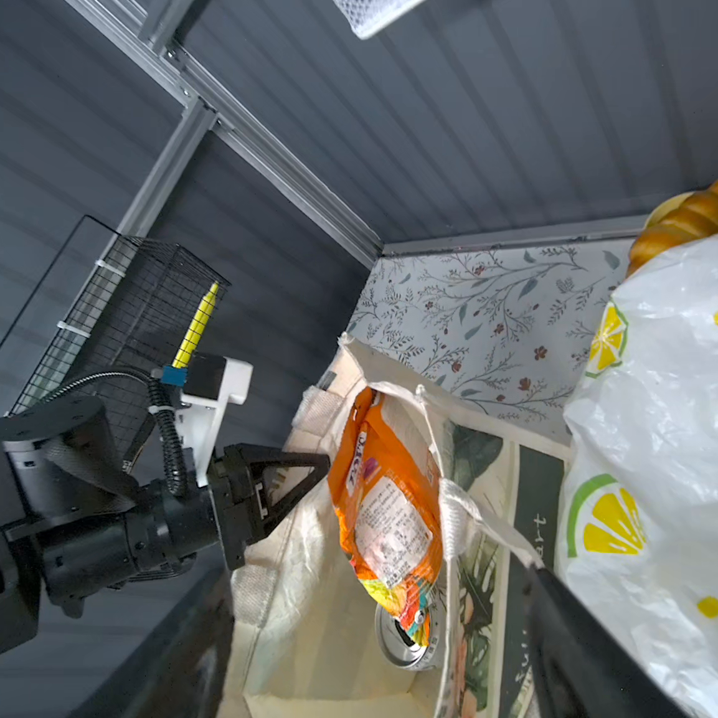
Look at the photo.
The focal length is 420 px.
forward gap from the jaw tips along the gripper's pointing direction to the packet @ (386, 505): 0.149 m
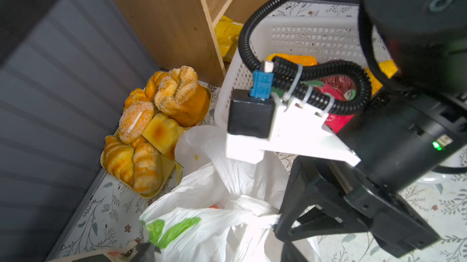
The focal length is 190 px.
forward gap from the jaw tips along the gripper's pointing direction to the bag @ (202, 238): 0.046 m
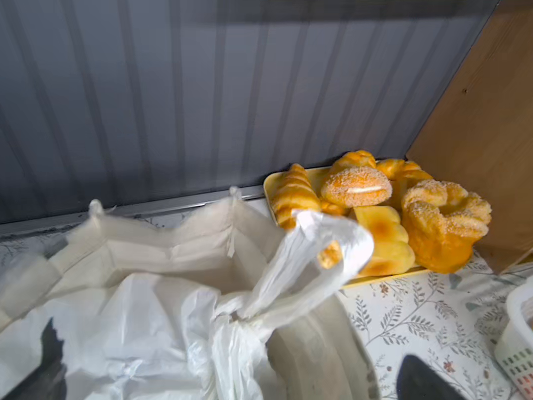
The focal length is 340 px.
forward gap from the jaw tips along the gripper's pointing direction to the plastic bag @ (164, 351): 0.106 m
